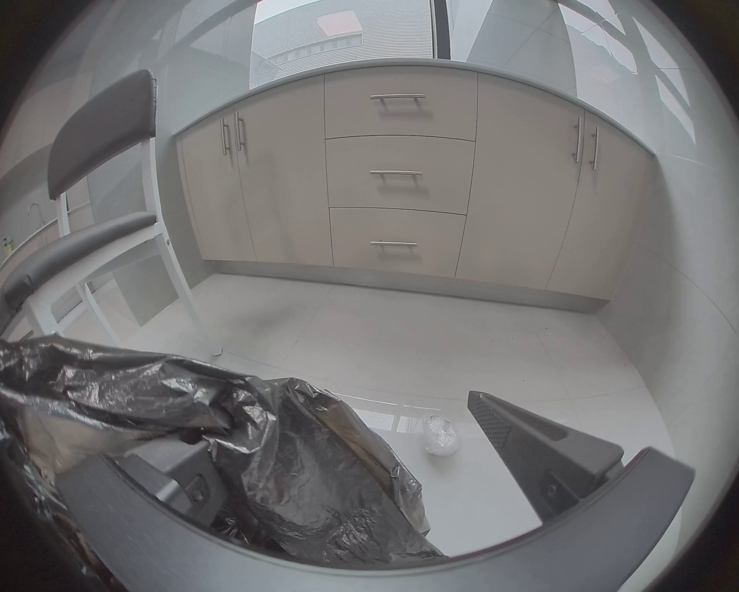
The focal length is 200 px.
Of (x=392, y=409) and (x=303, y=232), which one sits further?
(x=303, y=232)

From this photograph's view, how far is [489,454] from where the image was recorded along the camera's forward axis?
0.292 meters

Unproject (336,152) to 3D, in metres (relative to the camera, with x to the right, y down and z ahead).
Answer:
(-0.102, -0.445, 0.529)

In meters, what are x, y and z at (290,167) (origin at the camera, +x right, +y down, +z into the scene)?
(-0.268, -0.435, 0.577)

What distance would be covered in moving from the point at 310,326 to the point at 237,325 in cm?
27.4

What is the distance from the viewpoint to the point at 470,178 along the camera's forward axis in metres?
0.495

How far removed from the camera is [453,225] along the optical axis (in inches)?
22.88

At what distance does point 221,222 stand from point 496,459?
1.218 meters

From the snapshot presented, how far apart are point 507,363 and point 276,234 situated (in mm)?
909

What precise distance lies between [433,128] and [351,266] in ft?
1.714

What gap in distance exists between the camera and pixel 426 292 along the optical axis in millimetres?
795

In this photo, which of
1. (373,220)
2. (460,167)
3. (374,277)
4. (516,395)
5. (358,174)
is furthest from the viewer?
(374,277)

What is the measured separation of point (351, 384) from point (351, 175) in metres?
0.597

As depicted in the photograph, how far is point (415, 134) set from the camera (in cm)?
46.1

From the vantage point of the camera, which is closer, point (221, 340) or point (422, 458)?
point (422, 458)

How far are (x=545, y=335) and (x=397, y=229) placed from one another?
651mm

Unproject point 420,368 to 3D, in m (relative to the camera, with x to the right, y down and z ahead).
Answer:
(0.134, 0.187, 0.492)

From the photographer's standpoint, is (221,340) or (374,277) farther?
(374,277)

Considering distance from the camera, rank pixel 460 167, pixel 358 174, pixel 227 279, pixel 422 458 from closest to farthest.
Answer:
pixel 422 458 → pixel 460 167 → pixel 358 174 → pixel 227 279

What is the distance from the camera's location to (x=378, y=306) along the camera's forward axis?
2.396 feet

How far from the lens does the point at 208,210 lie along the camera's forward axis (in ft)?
2.348

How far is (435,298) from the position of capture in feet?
2.528

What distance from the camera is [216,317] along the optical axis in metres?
0.664
